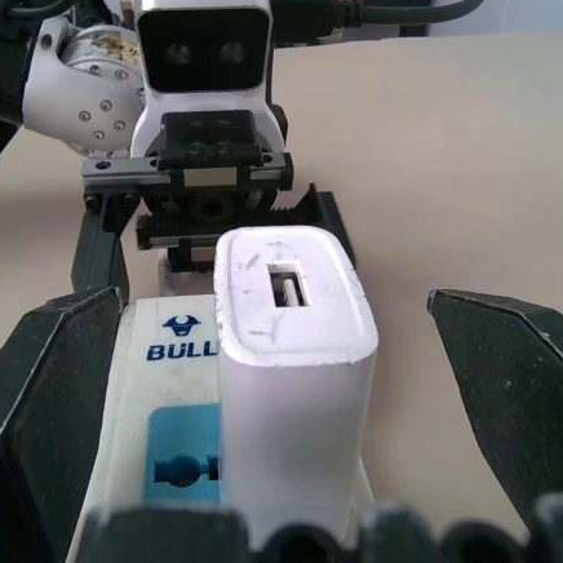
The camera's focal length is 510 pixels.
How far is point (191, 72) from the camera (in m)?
0.183
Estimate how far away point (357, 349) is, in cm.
7.4
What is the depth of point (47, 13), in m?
0.229
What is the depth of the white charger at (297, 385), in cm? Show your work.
Actual span ≈ 2.2 cm
Edge pixels: (220, 388), (369, 383)
Apparent span = √((369 - 220)² + (388 - 383)²) = 149 px
Distance = focal length × actual span / apparent span = 510 × 2.2 / 149 = 7.5 cm
